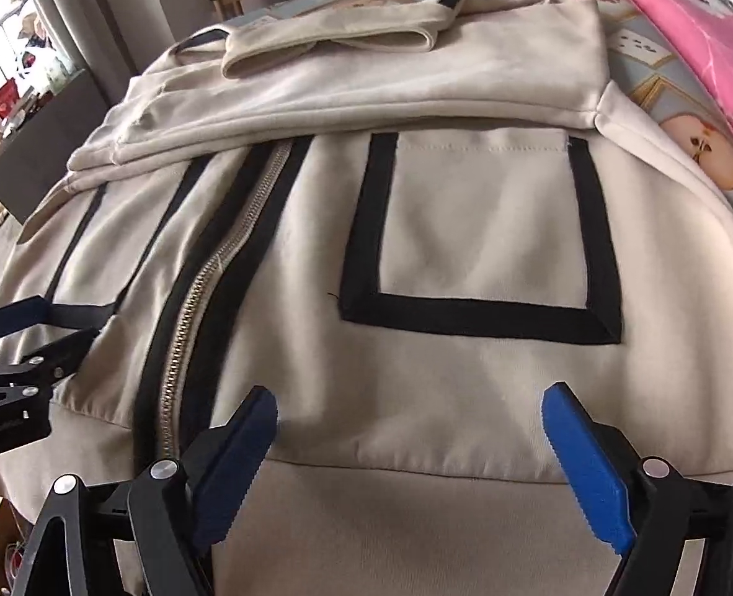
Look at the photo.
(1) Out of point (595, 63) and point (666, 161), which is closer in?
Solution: Point (666, 161)
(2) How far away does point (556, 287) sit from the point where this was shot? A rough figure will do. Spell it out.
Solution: Fourteen centimetres
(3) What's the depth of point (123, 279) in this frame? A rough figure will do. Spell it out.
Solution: Nineteen centimetres
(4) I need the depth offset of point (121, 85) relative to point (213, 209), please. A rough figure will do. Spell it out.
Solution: Ninety-five centimetres
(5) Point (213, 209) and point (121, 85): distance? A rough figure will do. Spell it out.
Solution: One hundred fifty-six centimetres
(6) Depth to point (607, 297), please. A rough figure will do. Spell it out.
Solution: Thirteen centimetres
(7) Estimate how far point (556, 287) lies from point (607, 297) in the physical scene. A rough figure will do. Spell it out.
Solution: Two centimetres
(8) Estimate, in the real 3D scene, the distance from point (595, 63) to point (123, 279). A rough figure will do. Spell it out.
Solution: Thirty-two centimetres
